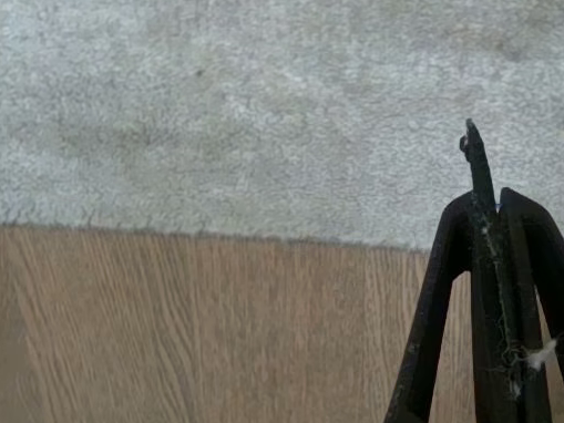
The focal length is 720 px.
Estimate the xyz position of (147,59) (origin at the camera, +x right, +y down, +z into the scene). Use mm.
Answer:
(-79, -93, 472)

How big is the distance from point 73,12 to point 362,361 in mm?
302

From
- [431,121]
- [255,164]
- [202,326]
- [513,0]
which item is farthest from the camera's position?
[202,326]

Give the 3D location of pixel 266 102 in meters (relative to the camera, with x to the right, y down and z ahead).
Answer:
(-0.007, -0.068, 0.465)

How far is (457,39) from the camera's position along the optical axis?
422 mm

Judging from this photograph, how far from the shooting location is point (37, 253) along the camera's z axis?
55.9cm

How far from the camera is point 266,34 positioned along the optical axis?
44.9cm

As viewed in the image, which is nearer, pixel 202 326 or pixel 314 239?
pixel 314 239

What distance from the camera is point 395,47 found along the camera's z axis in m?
0.434

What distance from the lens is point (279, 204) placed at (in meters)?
0.488

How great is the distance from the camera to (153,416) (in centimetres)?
59.7

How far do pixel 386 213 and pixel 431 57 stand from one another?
0.349 feet

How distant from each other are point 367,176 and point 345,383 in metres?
0.174

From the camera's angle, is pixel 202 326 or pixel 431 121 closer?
pixel 431 121

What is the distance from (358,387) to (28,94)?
0.994 feet

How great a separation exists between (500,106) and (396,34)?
77 millimetres

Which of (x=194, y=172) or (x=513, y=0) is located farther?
(x=194, y=172)

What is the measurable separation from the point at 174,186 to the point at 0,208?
127 millimetres

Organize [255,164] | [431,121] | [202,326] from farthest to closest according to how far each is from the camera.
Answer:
1. [202,326]
2. [255,164]
3. [431,121]

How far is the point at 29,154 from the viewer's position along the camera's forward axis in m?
0.517

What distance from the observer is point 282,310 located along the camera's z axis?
20.91 inches

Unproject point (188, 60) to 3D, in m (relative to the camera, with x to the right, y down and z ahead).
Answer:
(-0.054, -0.092, 0.466)

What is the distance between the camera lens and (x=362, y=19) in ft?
1.419
